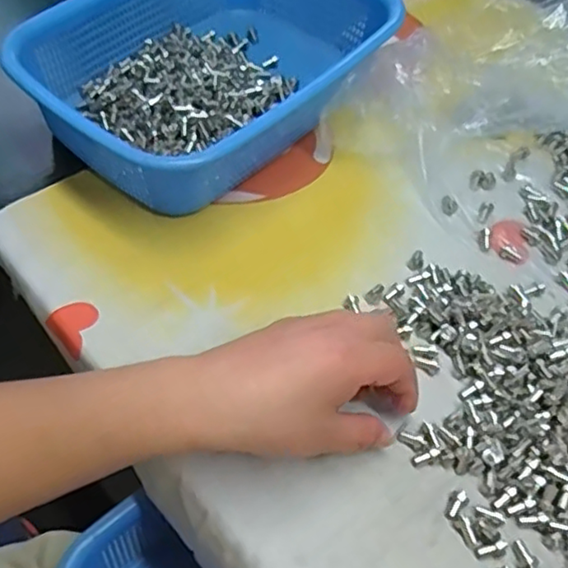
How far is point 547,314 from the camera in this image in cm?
42.7

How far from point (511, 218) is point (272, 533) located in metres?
0.292

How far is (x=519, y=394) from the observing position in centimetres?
38.7

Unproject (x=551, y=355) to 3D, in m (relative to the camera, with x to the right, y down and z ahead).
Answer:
(0.163, 0.044, 0.397)

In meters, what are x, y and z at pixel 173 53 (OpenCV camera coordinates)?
(-0.096, -0.199, 0.542)

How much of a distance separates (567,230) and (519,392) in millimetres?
148

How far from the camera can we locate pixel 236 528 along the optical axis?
0.336 metres

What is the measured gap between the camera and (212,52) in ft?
1.827

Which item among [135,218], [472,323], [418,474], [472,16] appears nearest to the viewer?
[418,474]

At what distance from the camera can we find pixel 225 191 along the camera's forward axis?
0.473 metres

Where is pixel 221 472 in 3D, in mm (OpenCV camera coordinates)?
(-35, 105, 348)

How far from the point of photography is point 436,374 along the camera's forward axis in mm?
399

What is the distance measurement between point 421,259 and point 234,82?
21.7 cm

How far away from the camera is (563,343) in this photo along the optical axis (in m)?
0.400

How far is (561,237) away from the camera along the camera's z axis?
46.9 cm

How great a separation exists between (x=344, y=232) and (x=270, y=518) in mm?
213

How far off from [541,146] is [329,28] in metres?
0.205

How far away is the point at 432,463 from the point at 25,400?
0.227 meters

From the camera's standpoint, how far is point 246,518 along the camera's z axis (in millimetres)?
339

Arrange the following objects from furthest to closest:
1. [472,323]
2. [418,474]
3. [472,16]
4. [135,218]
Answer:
[472,16] → [135,218] → [472,323] → [418,474]

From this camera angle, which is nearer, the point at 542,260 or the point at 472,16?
the point at 542,260

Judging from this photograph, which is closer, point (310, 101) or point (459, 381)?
point (459, 381)

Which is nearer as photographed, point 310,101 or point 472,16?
point 310,101
